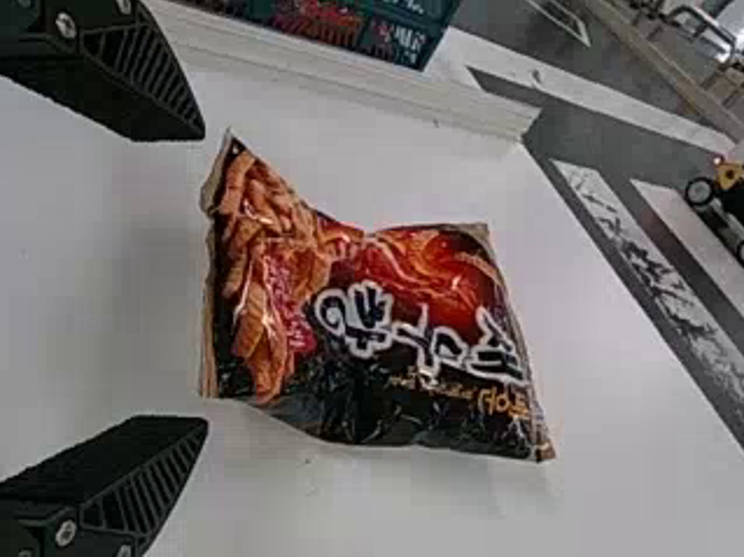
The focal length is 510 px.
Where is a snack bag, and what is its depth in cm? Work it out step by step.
Location: (362, 341)
Endpoints: (211, 262), (530, 379)
Apparent span = sqrt((530 - 211)^2 + (379 - 262)^2) = 340 px
Real span ≈ 18.1 cm
Distance = focal length * real span / apparent span = 510 * 18.1 / 340 = 27.1 cm
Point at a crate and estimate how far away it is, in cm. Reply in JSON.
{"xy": [383, 26], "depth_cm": 52.8}
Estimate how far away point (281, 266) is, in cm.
23.8
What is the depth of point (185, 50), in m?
0.417
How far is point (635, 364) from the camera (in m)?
0.436
